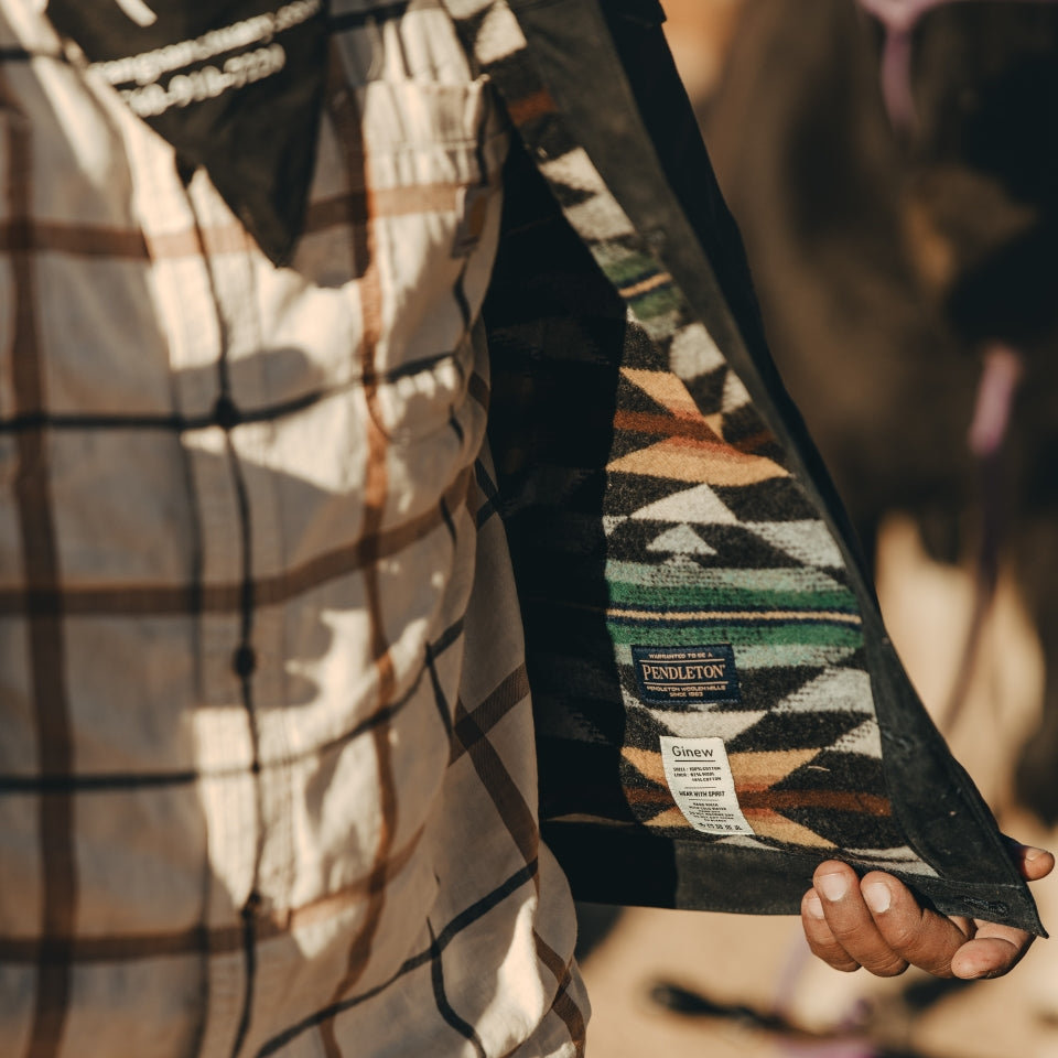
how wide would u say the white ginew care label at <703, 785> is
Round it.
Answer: roughly 0.04 m
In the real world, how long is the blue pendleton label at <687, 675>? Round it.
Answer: I make the blue pendleton label at <687, 675> about 0.06 m.
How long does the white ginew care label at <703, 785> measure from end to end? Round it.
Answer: I'd guess 0.07 m.
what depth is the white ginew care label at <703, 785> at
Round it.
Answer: 0.97 m, roughly.
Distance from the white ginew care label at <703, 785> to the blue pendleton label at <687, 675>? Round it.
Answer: 0.07 m or so.
